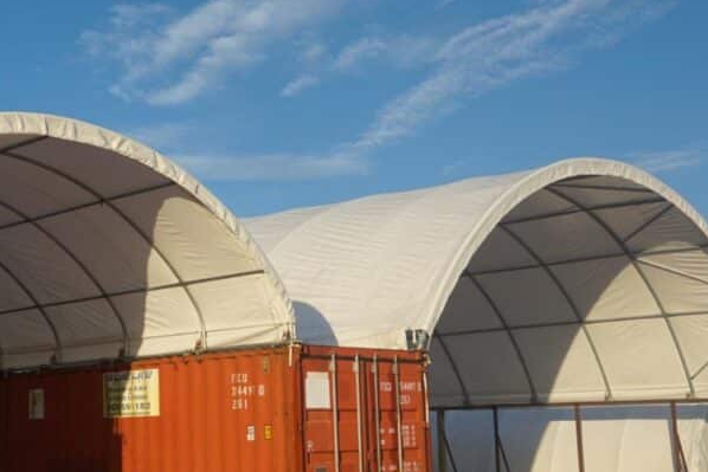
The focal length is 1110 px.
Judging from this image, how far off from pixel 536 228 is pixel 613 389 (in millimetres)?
5532

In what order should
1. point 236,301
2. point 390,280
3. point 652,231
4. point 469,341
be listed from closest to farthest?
1. point 236,301
2. point 390,280
3. point 652,231
4. point 469,341

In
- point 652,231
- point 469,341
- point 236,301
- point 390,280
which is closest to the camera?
point 236,301

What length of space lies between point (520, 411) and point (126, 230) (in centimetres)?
1545

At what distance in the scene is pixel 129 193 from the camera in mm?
14392

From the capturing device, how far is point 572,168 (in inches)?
770

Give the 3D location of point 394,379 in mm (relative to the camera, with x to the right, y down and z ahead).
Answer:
(590, 2096, 16381)

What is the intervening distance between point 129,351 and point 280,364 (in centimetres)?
339

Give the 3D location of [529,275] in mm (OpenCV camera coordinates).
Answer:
(3896, 870, 25170)

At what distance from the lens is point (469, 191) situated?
20813 mm

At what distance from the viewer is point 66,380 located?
1807cm

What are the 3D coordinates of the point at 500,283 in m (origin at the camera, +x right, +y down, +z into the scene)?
(3.31, 1.08, 25.66)

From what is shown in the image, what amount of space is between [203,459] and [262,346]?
1.92m

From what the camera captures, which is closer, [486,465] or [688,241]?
[688,241]

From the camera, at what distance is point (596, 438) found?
1057 inches

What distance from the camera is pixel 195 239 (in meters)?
15.1

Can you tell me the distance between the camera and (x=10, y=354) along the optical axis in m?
19.2

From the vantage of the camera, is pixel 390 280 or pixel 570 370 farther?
pixel 570 370

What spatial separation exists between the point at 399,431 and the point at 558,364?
11462 mm

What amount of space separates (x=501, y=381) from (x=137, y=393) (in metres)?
12.8

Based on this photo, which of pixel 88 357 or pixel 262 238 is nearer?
pixel 88 357

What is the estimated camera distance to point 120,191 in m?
14.4

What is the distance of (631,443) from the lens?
26385 mm
